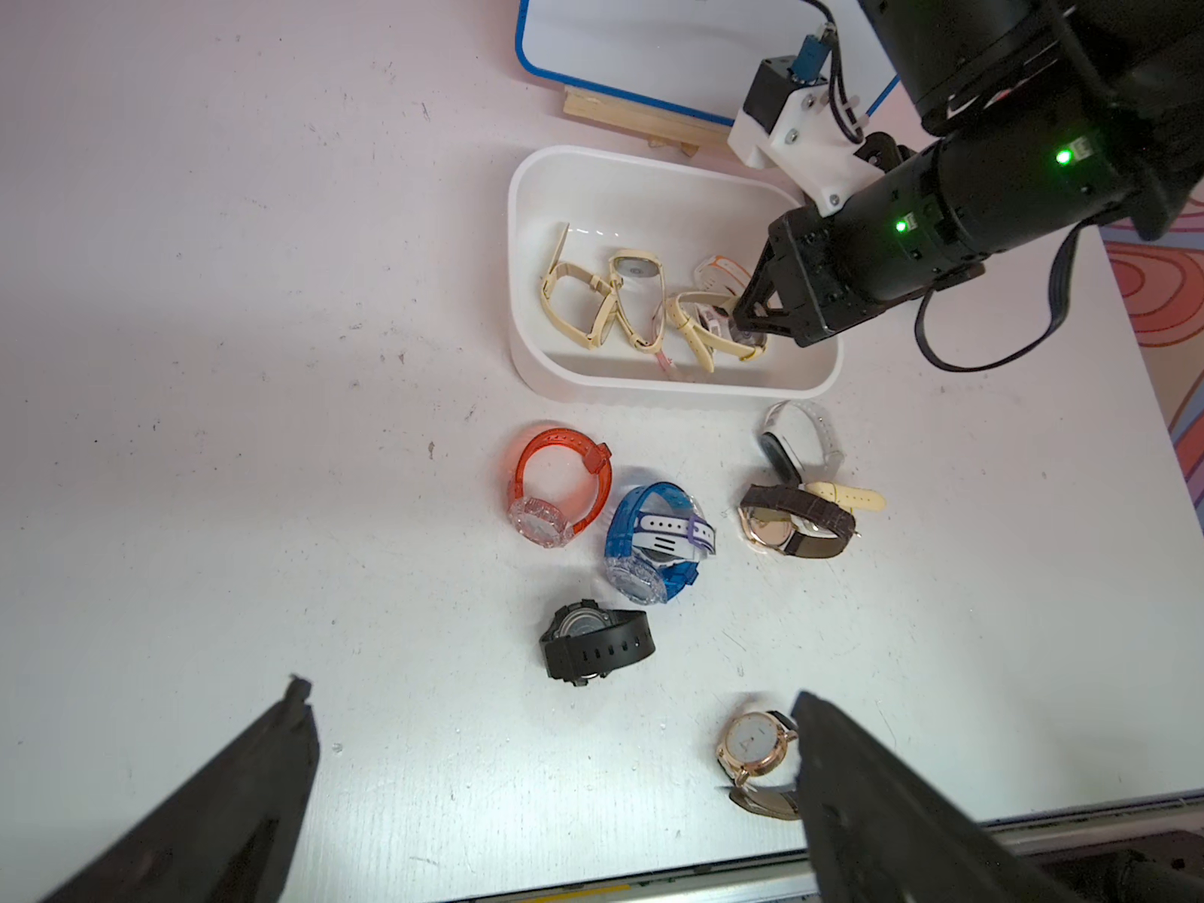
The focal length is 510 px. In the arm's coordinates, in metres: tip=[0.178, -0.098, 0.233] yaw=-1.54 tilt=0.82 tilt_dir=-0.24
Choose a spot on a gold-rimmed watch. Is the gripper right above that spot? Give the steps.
Gold-rimmed watch: at (752, 746)
Going straight down, the gripper lands at: (446, 652)
Error right in the image ≈ 0.185 m
Error up in the image ≈ -0.053 m
Image right, in the arm's axes = (cos(yaw), sin(yaw)) = (cos(-1.54), sin(-1.54)) = (0.031, -1.000)
Image up, in the arm's axes = (-sin(yaw), cos(yaw)) = (1.000, 0.031)
Move = error right * image right + error up * image up = 0.185 * (0.031, -1.000) + (-0.053) * (1.000, 0.031) = (-0.047, -0.187) m
New position = tip + move = (0.178, -0.098) + (-0.047, -0.187) = (0.131, -0.285) m
Distance to move = sqrt((-0.047)^2 + (-0.187)^2) = 0.193 m
Lined up (within 0.02 m)? 0.193 >= 0.02, so no
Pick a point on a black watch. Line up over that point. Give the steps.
Black watch: at (594, 641)
Going straight down, the gripper lands at: (446, 652)
Error right in the image ≈ 0.073 m
Error up in the image ≈ 0.007 m
Image right, in the arm's axes = (cos(yaw), sin(yaw)) = (cos(-1.54), sin(-1.54)) = (0.031, -1.000)
Image up, in the arm's axes = (-sin(yaw), cos(yaw)) = (1.000, 0.031)
Move = error right * image right + error up * image up = 0.073 * (0.031, -1.000) + 0.007 * (1.000, 0.031) = (0.009, -0.073) m
New position = tip + move = (0.178, -0.098) + (0.009, -0.073) = (0.187, -0.171) m
Distance to move = sqrt(0.009^2 + (-0.073)^2) = 0.074 m
Already lined up (within 0.02 m)? 0.074 >= 0.02, so no
